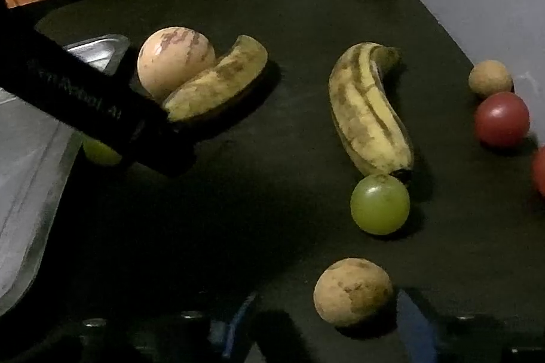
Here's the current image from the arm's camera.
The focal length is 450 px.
Considering only the vertical axis of the image, is the green fruit at (380, 205) down or up from the large pale round fruit at (353, 288)? up
Compared with 0.01 m, is the green fruit at (380, 205) narrower? No
Is the large pale round fruit at (353, 288) wider than 0.01 m across? Yes
